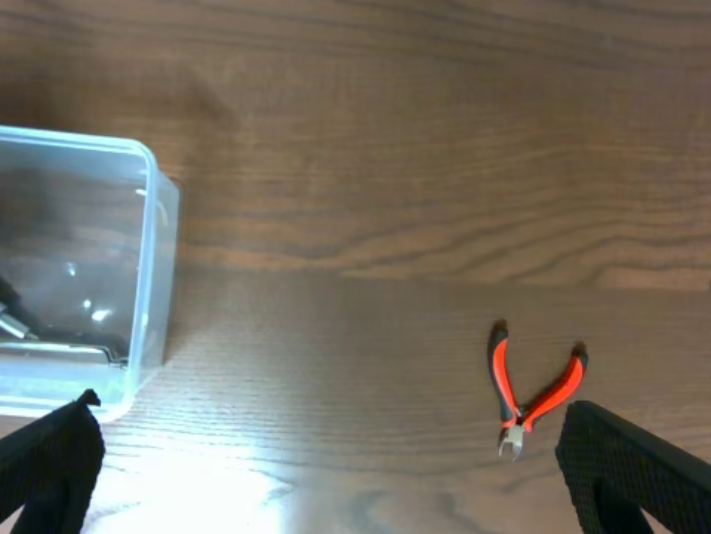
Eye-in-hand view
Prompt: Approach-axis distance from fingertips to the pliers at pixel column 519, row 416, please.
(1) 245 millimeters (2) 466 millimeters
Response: 1

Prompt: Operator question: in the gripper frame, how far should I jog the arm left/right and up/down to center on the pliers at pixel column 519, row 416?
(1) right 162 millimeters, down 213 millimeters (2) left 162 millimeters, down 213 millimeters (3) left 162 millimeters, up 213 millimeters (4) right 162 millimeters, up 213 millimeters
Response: 1

